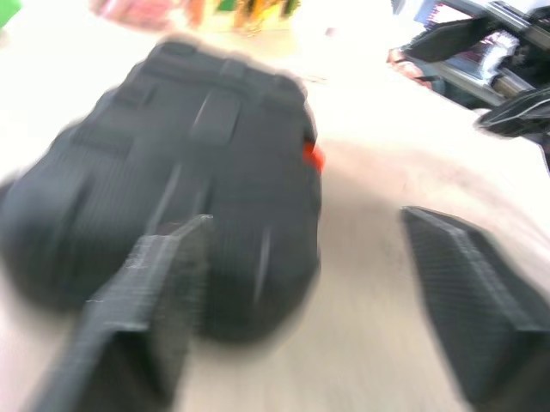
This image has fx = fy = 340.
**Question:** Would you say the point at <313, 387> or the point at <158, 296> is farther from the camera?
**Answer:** The point at <313, 387> is further.

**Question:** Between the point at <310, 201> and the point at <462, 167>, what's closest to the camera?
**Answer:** The point at <310, 201> is the nearer one.

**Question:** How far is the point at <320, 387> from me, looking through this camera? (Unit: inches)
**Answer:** Somewhere near 6.3 inches.

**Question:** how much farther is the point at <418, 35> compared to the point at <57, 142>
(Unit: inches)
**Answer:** The point at <418, 35> is 3.6 inches farther back.

